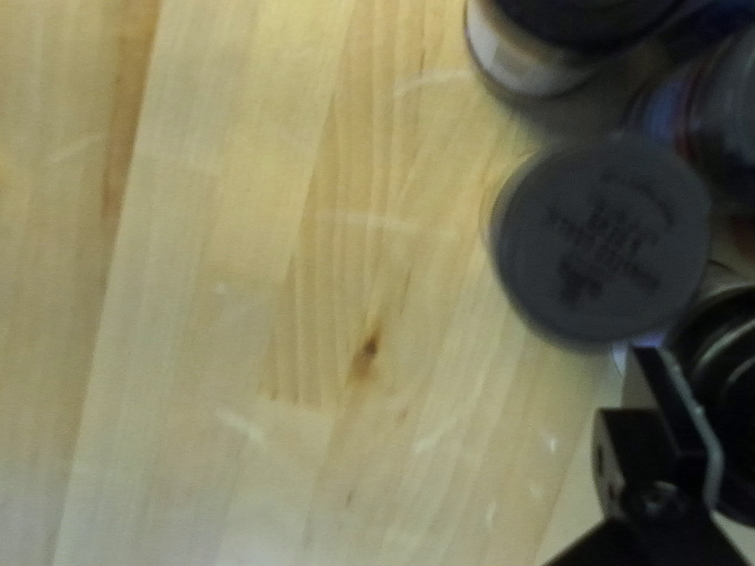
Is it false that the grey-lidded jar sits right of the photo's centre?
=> No.
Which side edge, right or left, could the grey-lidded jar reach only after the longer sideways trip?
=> Left.
